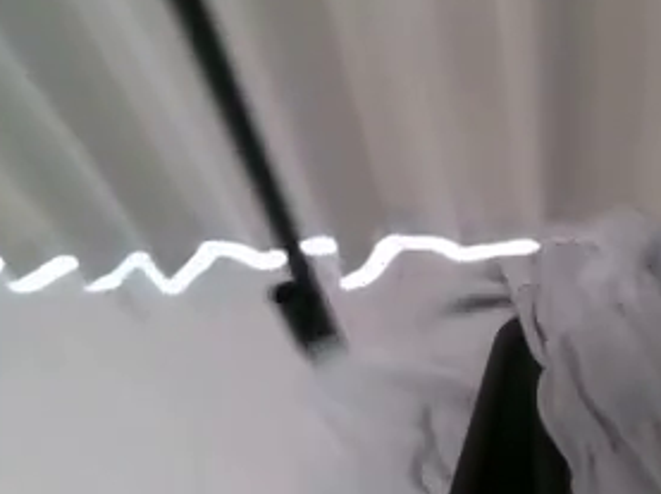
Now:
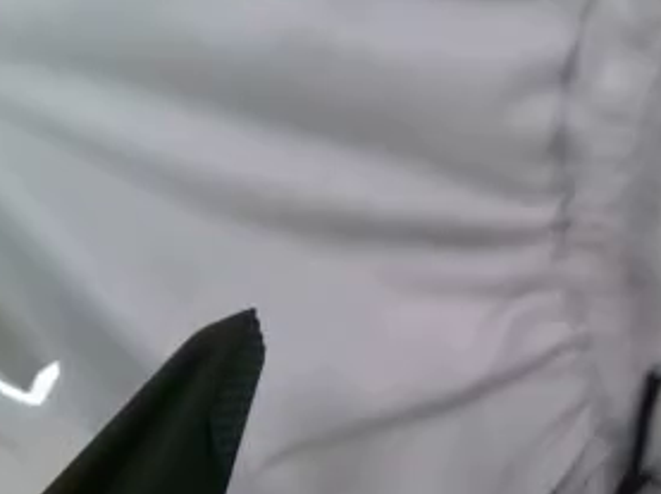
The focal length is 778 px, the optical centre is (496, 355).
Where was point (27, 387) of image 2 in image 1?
[169, 275]
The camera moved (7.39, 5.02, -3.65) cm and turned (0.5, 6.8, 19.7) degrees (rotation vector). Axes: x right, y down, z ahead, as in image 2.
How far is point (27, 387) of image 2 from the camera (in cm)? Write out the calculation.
Match in image 1: (169, 275)
Lens distortion: too large to triangulate
Estimated depth ~ 158.2 cm
